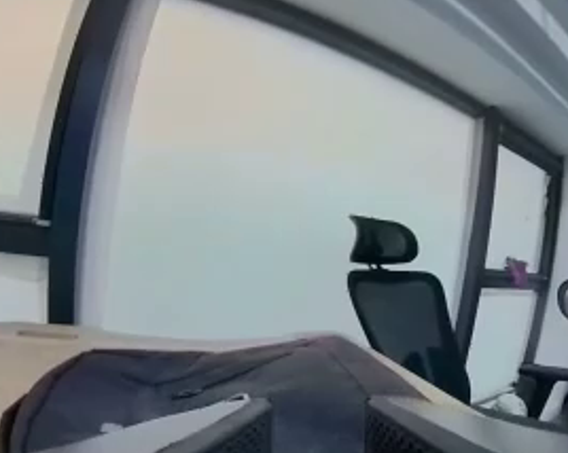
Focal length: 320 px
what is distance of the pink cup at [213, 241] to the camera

I don't see a pink cup.

Please determine how far apart the spot at [225, 310] and the spot at [552, 113] are.

67.2 inches

Check whether the distance from the camera to the bag at [162, 405] is below 7.5 inches.

No

Estimate the true distance between the spot at [427, 327] and the spot at [295, 60].

39.4 inches

